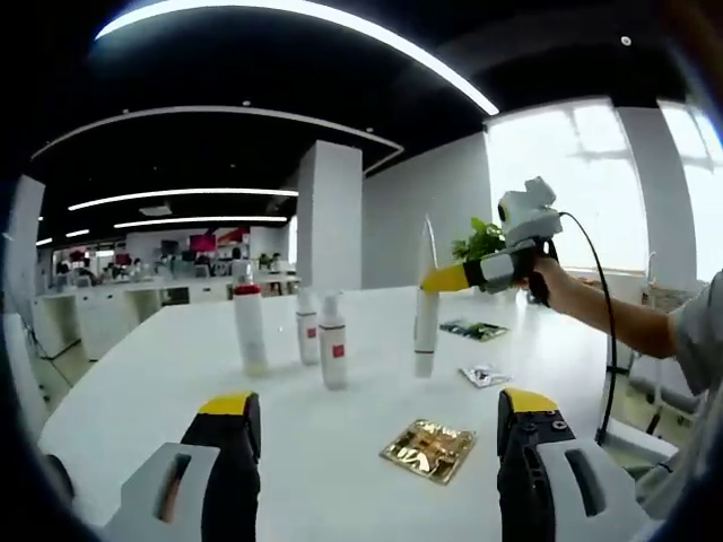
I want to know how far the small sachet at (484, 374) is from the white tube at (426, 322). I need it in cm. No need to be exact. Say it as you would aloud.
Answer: fourteen centimetres
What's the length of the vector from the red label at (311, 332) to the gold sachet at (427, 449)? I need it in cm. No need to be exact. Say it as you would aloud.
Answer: twenty-four centimetres
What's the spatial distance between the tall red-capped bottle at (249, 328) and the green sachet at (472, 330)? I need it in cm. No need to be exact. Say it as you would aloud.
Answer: forty-five centimetres
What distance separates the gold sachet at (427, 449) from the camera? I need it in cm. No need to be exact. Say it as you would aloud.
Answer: sixteen centimetres
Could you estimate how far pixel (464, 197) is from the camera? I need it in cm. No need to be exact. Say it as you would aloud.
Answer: two hundred fifty-four centimetres
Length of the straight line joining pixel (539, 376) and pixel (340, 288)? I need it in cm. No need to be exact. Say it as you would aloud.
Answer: two hundred eighty-four centimetres
